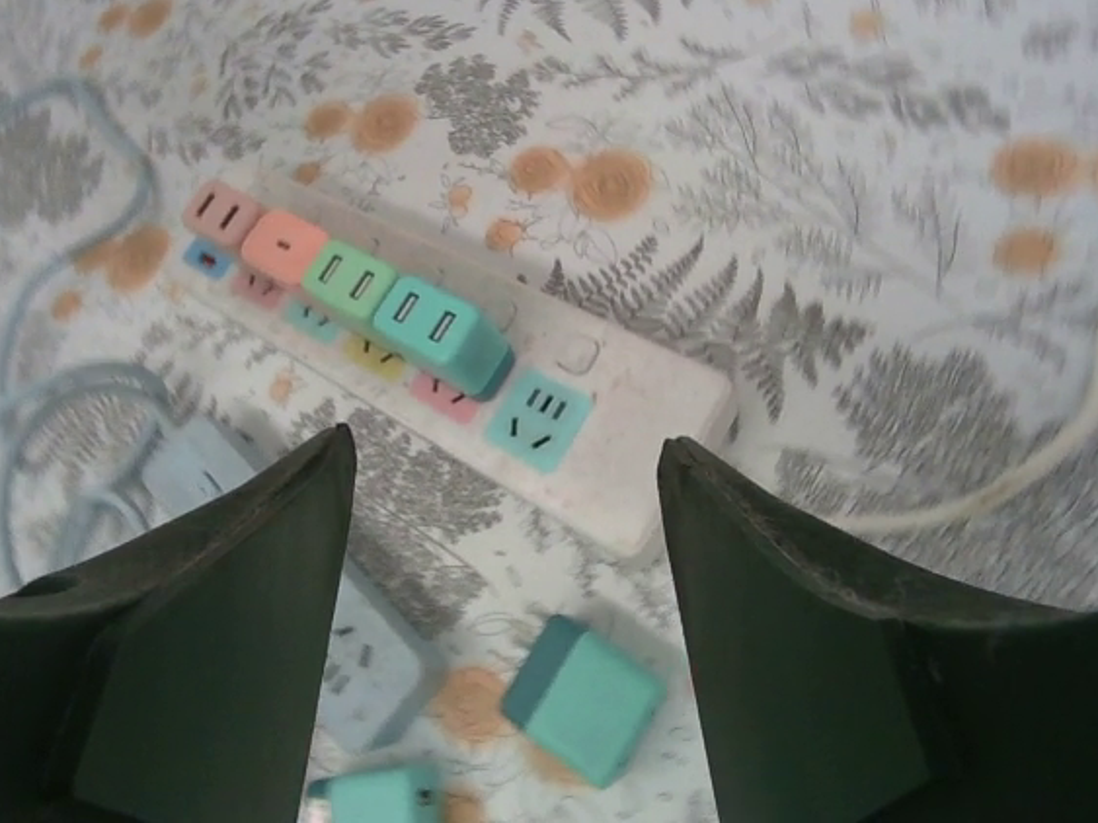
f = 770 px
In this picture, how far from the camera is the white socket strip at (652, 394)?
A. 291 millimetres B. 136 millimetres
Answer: A. 291 millimetres
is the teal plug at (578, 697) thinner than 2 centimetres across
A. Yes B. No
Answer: B. No
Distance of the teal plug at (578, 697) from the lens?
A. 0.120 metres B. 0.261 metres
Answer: B. 0.261 metres
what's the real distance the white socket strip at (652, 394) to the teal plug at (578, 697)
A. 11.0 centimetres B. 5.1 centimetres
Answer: A. 11.0 centimetres
